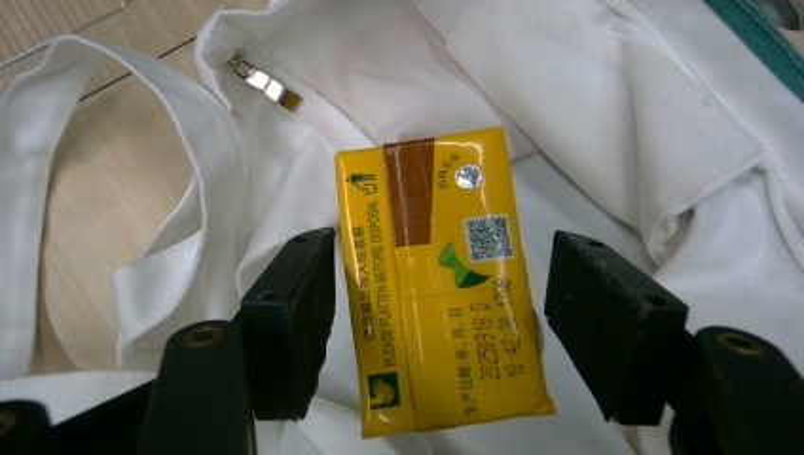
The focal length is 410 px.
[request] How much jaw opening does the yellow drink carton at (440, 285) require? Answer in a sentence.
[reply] A grasp on the yellow drink carton at (440, 285) requires a jaw opening of about 3.8cm.
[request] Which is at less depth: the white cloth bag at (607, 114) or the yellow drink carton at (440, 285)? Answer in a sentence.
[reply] From the camera's viewpoint, the closer of the white cloth bag at (607, 114) and the yellow drink carton at (440, 285) is the yellow drink carton.
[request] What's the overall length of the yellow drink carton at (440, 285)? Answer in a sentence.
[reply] Lengthwise, the yellow drink carton at (440, 285) comes in at around 6.1cm.
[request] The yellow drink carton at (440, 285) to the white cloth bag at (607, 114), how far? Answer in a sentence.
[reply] Measured in 3D, the distance from the yellow drink carton at (440, 285) to the white cloth bag at (607, 114) is 13.5cm.
